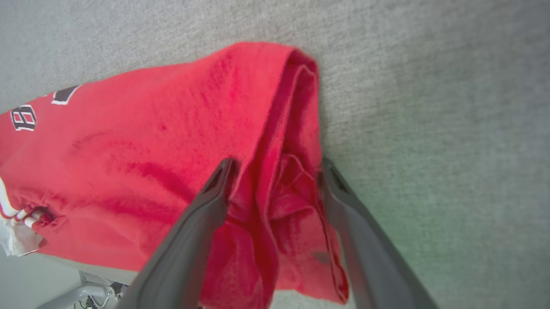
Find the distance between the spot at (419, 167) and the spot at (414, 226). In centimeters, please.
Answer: 2.6 cm.
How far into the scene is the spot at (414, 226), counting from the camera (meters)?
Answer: 0.088 m.
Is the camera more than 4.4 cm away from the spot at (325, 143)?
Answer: Yep.
